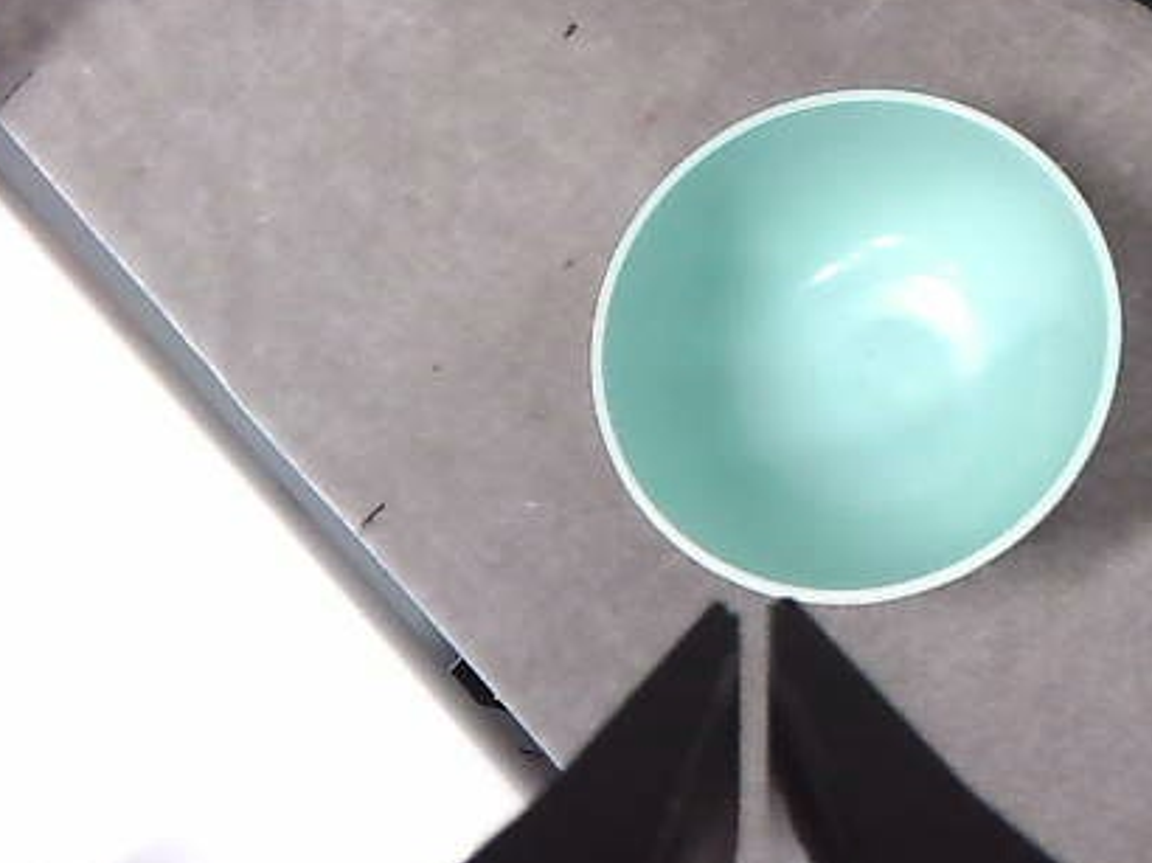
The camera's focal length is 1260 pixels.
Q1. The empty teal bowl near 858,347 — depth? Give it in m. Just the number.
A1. 0.336

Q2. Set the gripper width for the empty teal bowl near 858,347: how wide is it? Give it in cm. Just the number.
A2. 11.5

